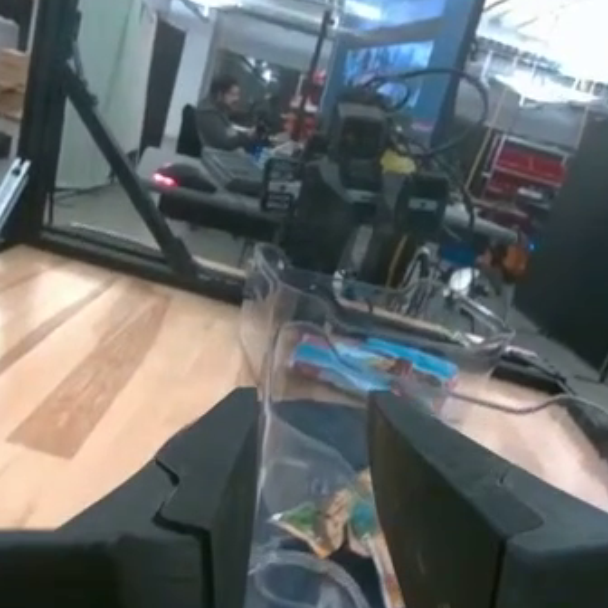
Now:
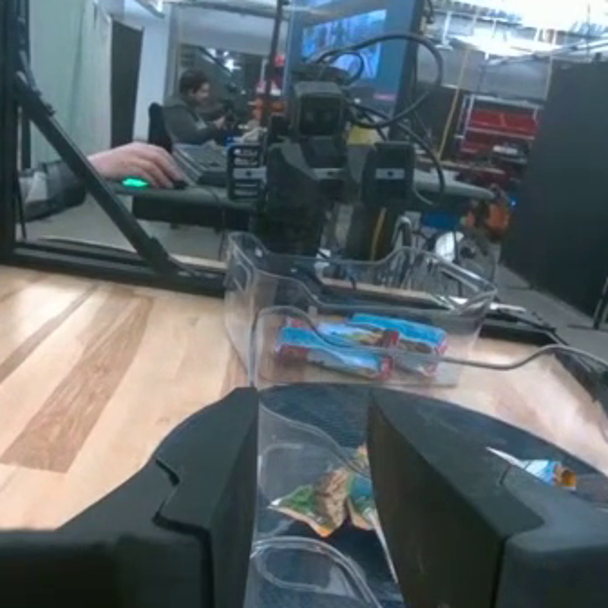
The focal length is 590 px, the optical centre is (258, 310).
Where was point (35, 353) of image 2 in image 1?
[50, 337]
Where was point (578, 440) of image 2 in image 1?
[582, 492]
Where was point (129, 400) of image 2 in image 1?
[139, 396]
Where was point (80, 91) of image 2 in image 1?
[118, 84]
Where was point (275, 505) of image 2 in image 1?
[276, 520]
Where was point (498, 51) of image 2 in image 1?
[535, 95]
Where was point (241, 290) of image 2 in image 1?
[260, 300]
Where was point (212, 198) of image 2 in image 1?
[240, 205]
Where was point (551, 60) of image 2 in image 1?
[586, 110]
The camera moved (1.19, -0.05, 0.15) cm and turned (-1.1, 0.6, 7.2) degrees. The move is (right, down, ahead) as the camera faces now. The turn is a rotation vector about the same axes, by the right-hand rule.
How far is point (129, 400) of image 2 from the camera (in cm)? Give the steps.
In image 1: (139, 396)
Lens distortion: small
Corrected for the turn = (139, 396) rotated by (1.1, -0.6, -7.2) degrees = (144, 399)
Shift in x = 144 − 129 = 15 px
Pixels from centre = 144 − 258 = -114 px
Depth = (focal length × move right − pixels from centre × move ahead) / shift = (590 × 1.19 − (-114) × 0.15) / 15 = (702.1 − (-17.1)) / 15 = 719.2 / 15 = 47.9 cm
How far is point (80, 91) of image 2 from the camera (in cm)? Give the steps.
In image 1: (118, 84)
Lens distortion: small
Corrected for the turn = (118, 84) rotated by (1.1, -0.6, -7.2) degrees = (82, 90)
Shift in x = 82 − 80 = 2 px, too small to triangulate
Depth by eye ≈ 449.1 cm
